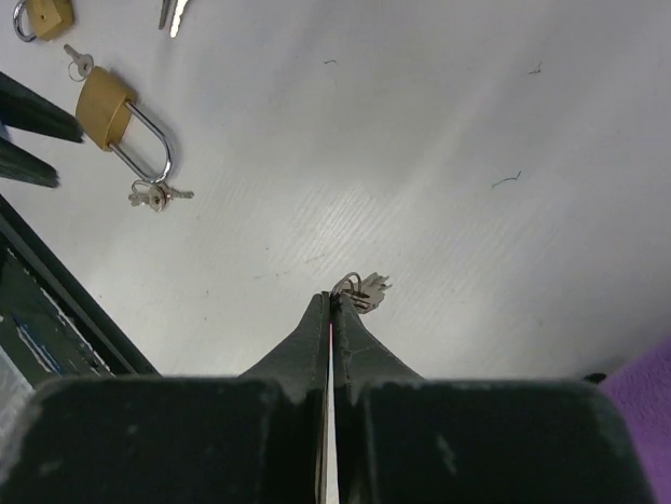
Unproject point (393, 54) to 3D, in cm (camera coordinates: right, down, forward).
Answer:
(3.5, -12.0, 25.6)

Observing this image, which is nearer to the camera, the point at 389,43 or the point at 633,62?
the point at 633,62

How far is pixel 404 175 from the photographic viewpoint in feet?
0.859

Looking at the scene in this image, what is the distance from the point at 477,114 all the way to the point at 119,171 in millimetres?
306

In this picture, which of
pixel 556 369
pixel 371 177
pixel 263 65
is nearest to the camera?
pixel 556 369

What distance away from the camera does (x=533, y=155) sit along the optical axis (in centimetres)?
22.9

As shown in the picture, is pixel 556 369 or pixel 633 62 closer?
pixel 633 62

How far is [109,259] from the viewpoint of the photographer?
1.301 ft

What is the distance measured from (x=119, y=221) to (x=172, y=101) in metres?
0.123

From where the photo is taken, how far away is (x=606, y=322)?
0.730ft

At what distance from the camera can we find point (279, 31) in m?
0.288

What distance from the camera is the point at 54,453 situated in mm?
31

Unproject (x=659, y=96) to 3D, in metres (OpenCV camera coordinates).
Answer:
(0.157, -0.075, 0.202)

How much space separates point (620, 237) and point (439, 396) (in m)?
0.229

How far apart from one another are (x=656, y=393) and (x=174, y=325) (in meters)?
0.341

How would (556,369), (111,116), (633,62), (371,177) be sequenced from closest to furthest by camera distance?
(633,62)
(556,369)
(371,177)
(111,116)

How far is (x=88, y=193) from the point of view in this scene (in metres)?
0.398

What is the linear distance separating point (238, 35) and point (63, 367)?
0.386m

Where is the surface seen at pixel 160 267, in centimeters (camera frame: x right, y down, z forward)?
(-15.3, 1.3, 36.7)

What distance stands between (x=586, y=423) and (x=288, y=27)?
306mm

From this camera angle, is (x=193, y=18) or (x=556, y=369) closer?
(x=556, y=369)

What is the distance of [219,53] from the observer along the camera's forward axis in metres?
0.312

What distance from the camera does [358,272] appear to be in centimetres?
28.4
